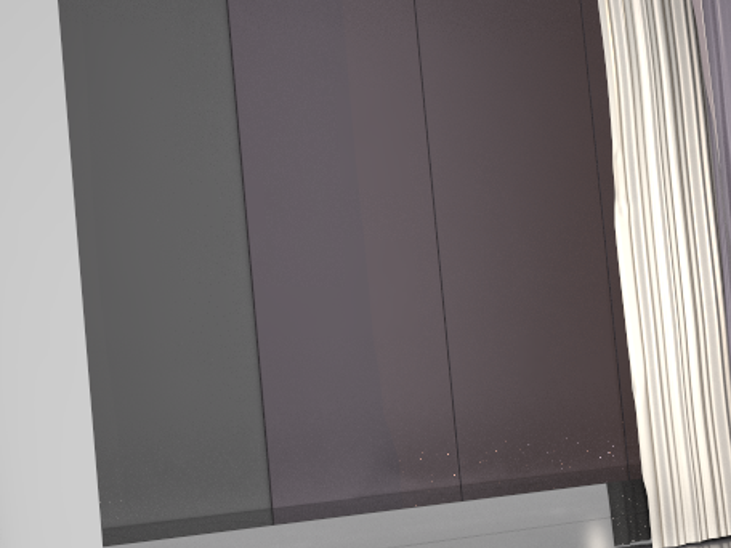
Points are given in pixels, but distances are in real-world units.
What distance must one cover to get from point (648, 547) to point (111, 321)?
2577 millimetres

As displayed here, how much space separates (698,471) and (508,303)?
1.46 m

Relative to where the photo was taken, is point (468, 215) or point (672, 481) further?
point (468, 215)

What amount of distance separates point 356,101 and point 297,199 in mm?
597

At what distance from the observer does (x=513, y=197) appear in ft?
23.9

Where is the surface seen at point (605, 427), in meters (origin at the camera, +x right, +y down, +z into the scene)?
(1.25, 0.80, 7.36)

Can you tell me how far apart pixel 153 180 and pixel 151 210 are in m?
0.14

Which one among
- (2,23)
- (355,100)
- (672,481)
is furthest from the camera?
(355,100)

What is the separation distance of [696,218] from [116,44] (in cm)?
274

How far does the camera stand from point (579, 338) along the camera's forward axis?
7.36m

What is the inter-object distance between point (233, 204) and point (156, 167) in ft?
1.31

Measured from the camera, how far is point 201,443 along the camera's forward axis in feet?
21.2

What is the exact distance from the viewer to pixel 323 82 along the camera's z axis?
22.7 ft

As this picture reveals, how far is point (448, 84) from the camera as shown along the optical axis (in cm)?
722

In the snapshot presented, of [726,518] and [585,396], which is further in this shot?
[585,396]

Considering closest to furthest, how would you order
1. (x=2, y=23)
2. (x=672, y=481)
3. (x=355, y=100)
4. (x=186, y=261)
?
1. (x=2, y=23)
2. (x=672, y=481)
3. (x=186, y=261)
4. (x=355, y=100)

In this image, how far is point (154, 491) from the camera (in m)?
6.33

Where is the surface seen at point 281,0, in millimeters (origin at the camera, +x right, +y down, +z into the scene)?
(-405, -1309, 6885)

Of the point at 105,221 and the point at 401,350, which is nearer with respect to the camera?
the point at 105,221

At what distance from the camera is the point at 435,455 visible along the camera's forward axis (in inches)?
272

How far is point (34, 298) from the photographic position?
13.5 feet

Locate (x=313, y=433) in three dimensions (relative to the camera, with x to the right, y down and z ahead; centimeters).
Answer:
(-25, 75, 666)

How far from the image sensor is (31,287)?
4.13 m
